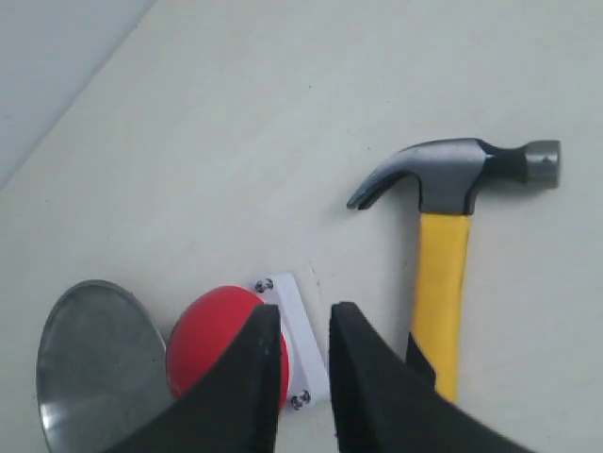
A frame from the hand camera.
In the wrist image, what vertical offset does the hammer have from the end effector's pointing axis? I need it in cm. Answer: 0.9 up
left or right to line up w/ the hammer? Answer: right
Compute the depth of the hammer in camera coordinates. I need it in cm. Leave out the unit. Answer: 23.9
